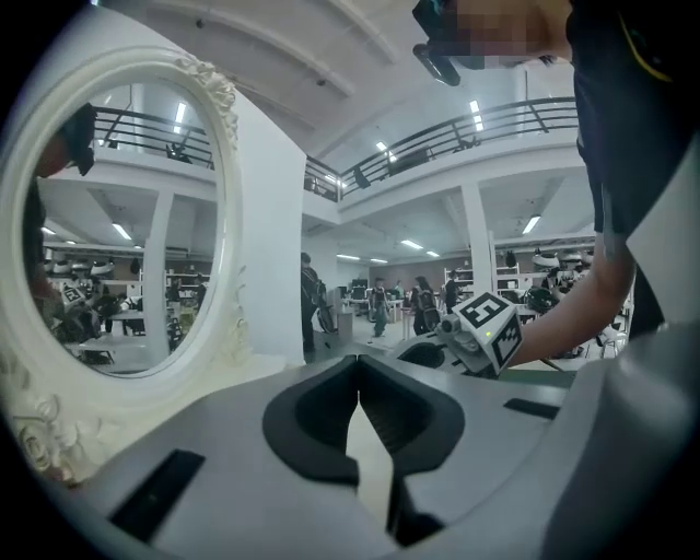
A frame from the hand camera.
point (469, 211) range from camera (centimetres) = 180
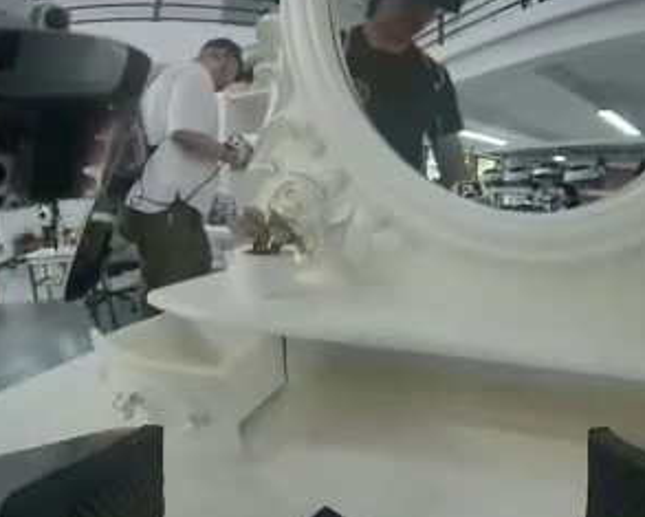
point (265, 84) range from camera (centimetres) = 39
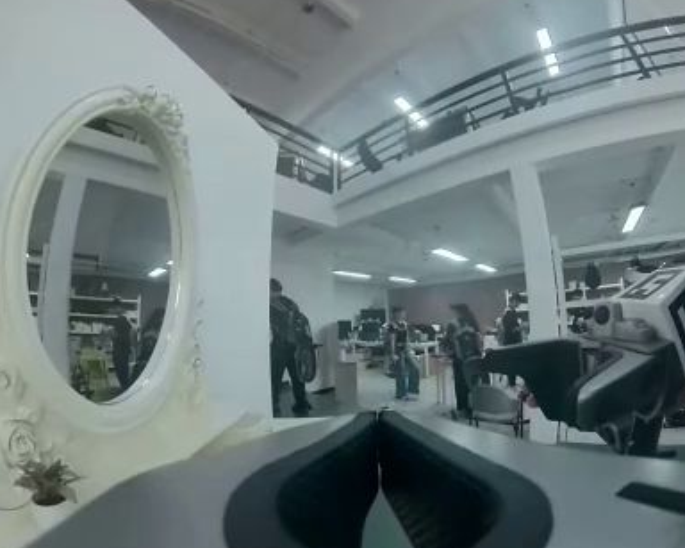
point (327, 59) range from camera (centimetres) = 420
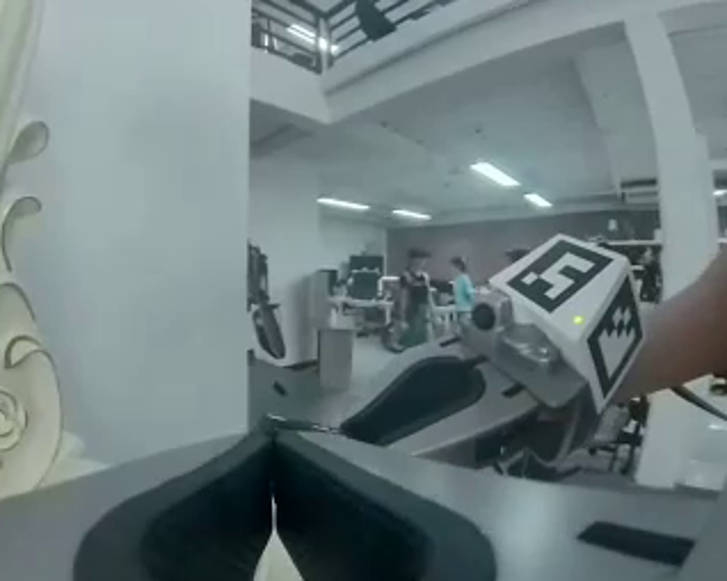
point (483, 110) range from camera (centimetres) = 305
